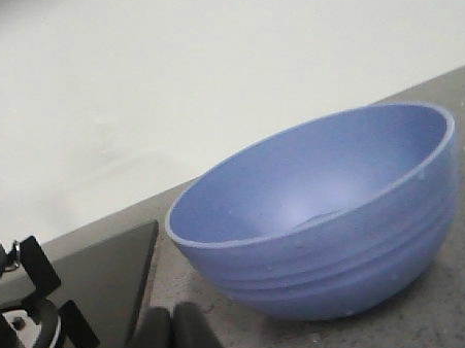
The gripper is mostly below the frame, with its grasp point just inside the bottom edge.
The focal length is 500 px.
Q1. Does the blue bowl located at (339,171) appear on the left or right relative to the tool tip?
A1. Right, no doubt.

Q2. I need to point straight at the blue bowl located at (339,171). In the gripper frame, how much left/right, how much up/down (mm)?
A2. You'd move 105 millimetres to the right and 22 millimetres down.

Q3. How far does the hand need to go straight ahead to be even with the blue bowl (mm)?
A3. Still 208 millimetres.

